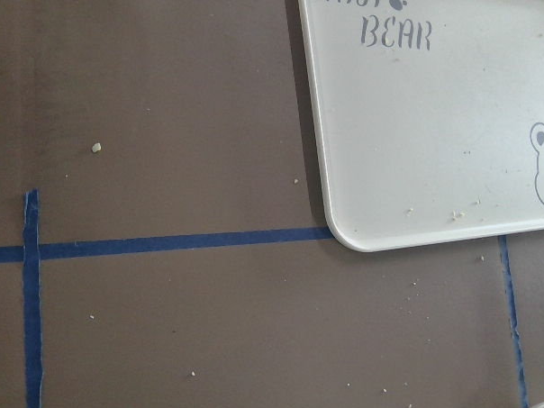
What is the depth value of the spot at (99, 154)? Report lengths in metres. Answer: about 0.279 metres
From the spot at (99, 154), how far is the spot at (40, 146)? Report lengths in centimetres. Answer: about 3.6 centimetres
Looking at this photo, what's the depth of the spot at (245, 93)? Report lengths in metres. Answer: about 0.325 metres
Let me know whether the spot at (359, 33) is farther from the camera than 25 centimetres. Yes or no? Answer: yes
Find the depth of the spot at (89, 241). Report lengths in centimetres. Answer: about 27.0 centimetres
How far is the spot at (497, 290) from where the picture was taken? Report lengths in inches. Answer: about 15.5 inches
